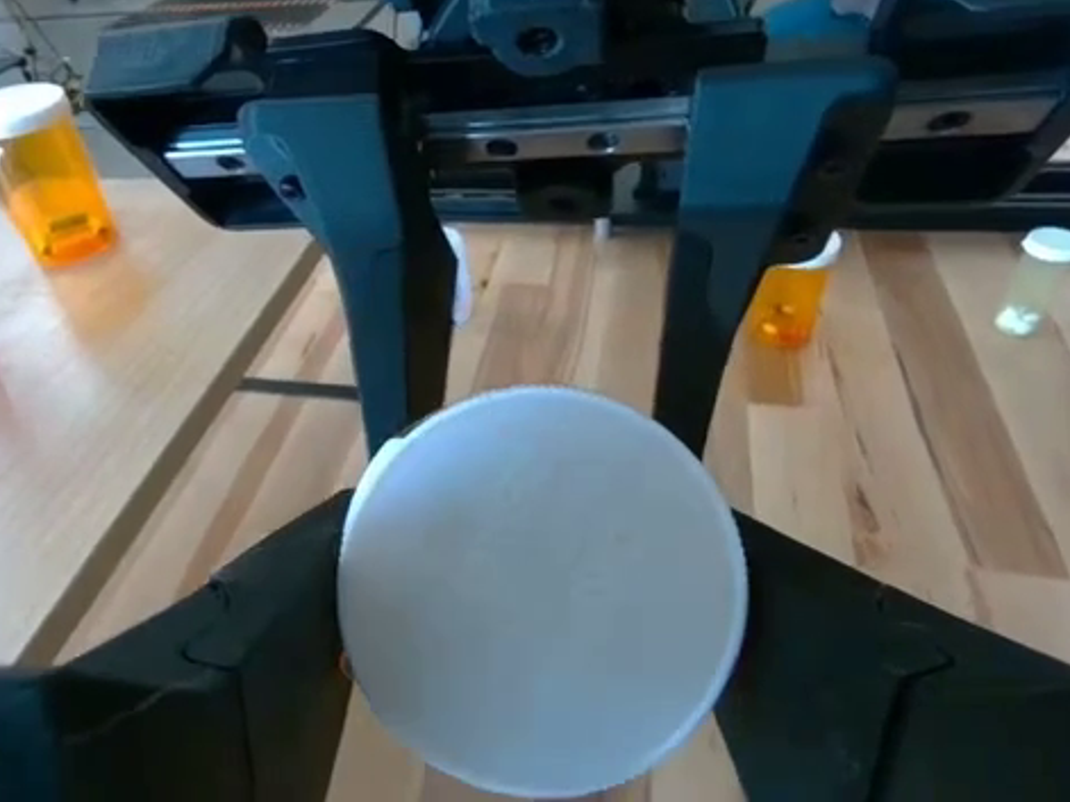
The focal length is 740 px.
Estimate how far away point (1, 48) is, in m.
3.945
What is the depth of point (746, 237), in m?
0.120
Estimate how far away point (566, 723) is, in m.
0.079
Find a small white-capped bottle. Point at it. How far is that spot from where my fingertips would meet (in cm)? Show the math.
Where the fingertips would meet: pixel (534, 527), depth ≈ 11.0 cm
Small white-capped bottle: pixel (1055, 246), depth ≈ 40.6 cm
Forward = object depth - fingertip depth = 40.6 - 11.0 = 29.6 cm
Right of the fingertips ≈ 31.9 cm
Down from the fingertips ≈ -10.4 cm
Straight-line distance = sqrt(forward^2 + right^2 + down^2) = sqrt(29.6^2 + 31.9^2 + (-10.4)^2) = 44.7 cm
